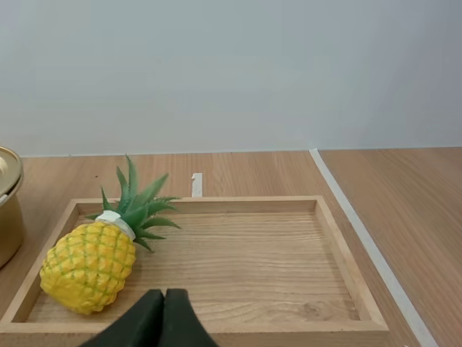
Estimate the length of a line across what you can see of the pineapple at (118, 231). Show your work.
Real span ≈ 12.9 cm
Endpoints: (60, 303), (167, 174)
Span in the image = √((167 - 60)² + (303 - 174)²) = 168 px
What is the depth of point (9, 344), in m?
0.231
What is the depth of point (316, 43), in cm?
40.1
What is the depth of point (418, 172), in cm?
42.7
